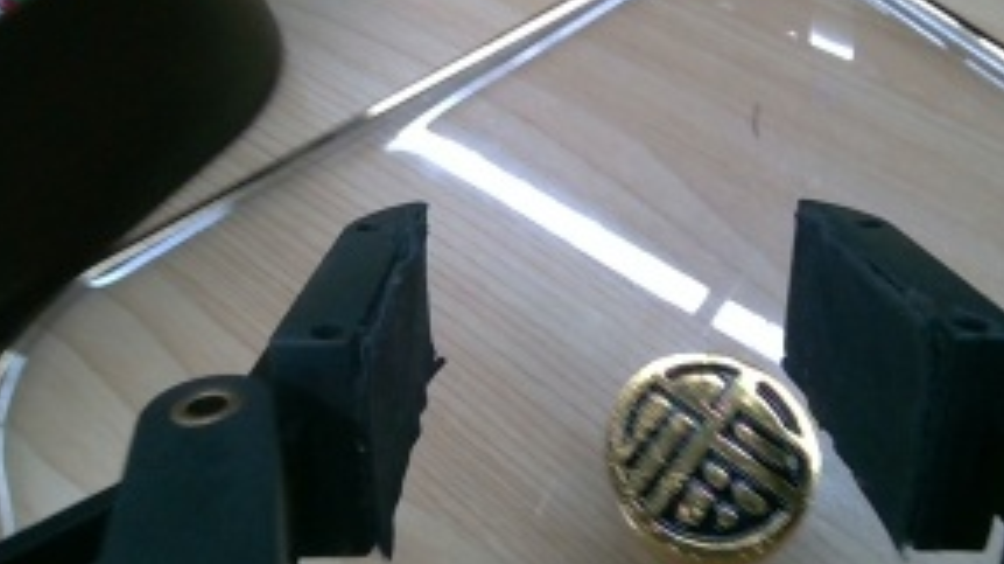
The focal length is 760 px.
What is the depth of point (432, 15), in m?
0.227
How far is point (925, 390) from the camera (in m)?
0.071
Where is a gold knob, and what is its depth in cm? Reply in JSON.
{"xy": [711, 457], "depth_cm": 14.5}
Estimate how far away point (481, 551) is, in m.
0.142
